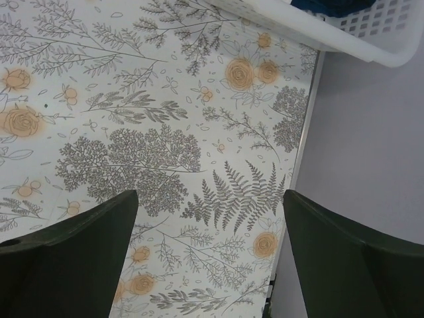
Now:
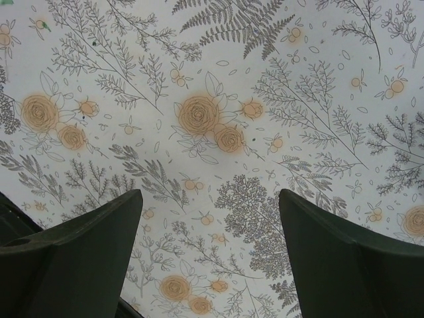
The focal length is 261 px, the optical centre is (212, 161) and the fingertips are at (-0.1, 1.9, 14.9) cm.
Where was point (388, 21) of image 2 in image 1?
out of view
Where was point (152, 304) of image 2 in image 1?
out of view
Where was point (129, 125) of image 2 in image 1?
out of view
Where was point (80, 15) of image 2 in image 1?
out of view
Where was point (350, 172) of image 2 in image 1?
[155, 74]
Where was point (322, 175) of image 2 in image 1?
[135, 93]
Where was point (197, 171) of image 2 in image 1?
[20, 173]
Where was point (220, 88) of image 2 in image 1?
out of view
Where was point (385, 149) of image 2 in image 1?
[164, 36]
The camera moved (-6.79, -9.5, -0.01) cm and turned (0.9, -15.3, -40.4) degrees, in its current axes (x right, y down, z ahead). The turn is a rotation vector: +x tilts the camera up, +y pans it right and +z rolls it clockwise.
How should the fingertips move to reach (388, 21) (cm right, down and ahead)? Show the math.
In image 1: out of view, so can't triangulate
Estimated depth ≈ 24.5 cm
Right of the camera ≈ 16.8 cm
Down from the camera ≈ -13.4 cm
From the fingertips = (right, down, depth) − fingertips = (16.8, -13.4, 24.5) − (-0.1, 1.9, 14.9) = (16.9, -15.3, 9.6) cm
If I closed now, would that point be between the fingertips? no
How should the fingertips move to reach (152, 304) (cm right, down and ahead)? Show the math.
In image 1: out of view, so can't triangulate
Estimated depth ≈ 33.8 cm
Right of the camera ≈ -7.8 cm
Down from the camera ≈ 18.7 cm
From the fingertips = (right, down, depth) − fingertips = (-7.8, 18.7, 33.8) − (-0.1, 1.9, 14.9) = (-7.7, 16.8, 18.9) cm
If I closed now, would that point be between the fingertips? no
